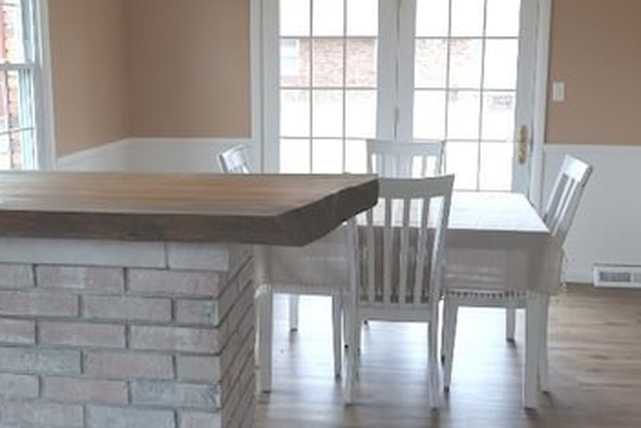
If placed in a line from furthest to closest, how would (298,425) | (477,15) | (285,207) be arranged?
1. (477,15)
2. (298,425)
3. (285,207)

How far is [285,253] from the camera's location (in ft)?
10.9

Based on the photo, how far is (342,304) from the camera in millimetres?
3553

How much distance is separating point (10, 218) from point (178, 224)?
0.35 meters

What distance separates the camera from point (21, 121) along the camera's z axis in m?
3.93

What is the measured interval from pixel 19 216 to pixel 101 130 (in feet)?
11.0

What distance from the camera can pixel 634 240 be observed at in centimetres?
508

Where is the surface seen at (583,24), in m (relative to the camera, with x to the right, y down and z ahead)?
(1.63, -1.17, 4.90)

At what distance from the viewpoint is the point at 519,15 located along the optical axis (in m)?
4.92

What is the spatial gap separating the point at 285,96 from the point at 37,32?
1.73 m

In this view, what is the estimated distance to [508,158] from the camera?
16.7 ft

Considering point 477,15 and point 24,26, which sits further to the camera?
point 477,15

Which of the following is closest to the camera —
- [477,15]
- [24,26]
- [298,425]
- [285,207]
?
[285,207]

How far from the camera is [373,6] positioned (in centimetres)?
500

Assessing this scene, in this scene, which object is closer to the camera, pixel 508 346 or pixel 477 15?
pixel 508 346

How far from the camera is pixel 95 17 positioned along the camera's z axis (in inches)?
183

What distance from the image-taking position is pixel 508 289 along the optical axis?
3259 mm

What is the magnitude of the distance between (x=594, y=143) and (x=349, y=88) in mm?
1596

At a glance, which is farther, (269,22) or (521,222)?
(269,22)

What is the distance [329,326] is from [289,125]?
5.17ft

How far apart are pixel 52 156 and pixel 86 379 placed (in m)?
2.64

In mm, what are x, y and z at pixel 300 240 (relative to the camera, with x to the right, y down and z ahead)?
(-38, 51, 1504)

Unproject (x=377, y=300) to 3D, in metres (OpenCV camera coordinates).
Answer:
(0.23, 0.36, 3.26)
